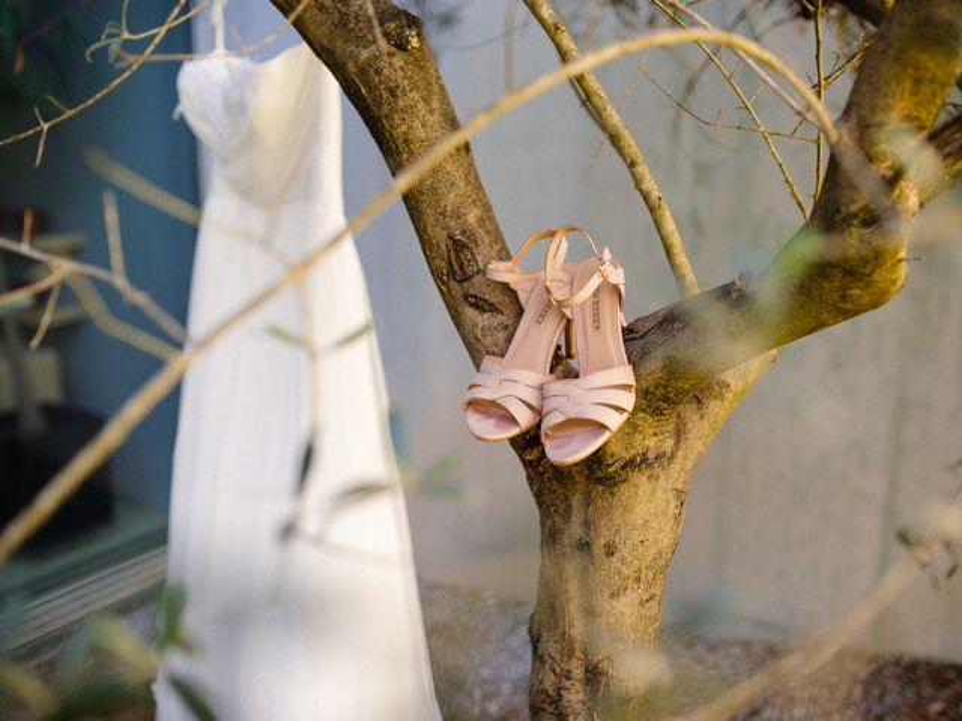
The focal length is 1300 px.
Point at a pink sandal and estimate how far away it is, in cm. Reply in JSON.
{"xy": [595, 355], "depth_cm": 125.3}
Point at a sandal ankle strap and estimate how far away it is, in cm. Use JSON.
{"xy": [516, 271], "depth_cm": 126.3}
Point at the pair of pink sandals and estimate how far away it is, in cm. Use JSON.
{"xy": [534, 352], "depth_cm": 128.6}
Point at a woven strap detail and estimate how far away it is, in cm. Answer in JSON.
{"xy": [589, 398], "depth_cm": 119.3}
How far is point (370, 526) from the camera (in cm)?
159.5
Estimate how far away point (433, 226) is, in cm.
126.7
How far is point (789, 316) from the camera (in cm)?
107.9
